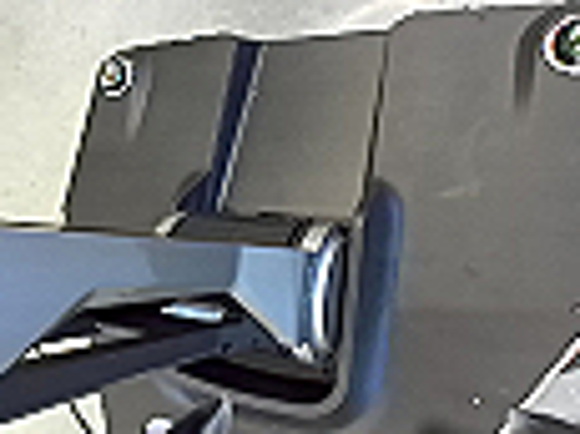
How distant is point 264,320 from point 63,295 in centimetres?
15.3

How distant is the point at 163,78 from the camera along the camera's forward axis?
1.956 ft

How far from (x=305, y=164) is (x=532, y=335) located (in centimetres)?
28.4

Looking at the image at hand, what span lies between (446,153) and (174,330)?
28.8 centimetres

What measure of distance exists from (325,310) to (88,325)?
6.70 inches

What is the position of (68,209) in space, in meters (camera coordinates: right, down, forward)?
(-0.294, -0.010, 0.615)

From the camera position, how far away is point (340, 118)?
1.695 ft

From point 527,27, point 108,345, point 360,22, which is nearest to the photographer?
point 108,345

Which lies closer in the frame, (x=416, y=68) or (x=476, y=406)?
(x=476, y=406)

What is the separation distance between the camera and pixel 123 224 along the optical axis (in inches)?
22.34

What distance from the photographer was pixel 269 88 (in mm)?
573

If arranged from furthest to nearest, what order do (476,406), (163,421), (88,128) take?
(88,128) → (163,421) → (476,406)

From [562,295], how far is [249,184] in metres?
0.339

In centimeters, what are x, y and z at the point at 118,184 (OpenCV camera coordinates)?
(-21.9, -4.2, 59.0)

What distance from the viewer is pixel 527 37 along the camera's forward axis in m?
0.409

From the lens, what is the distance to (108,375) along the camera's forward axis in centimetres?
21.5

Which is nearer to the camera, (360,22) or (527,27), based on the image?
(527,27)

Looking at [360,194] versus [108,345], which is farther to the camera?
[360,194]

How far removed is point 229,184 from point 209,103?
0.333 feet

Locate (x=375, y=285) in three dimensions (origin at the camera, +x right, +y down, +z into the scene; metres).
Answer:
(0.075, 0.060, 0.397)

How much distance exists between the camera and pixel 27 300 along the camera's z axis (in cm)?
17.8

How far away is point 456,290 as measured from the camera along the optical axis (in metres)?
0.388

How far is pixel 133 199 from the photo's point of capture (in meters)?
0.573
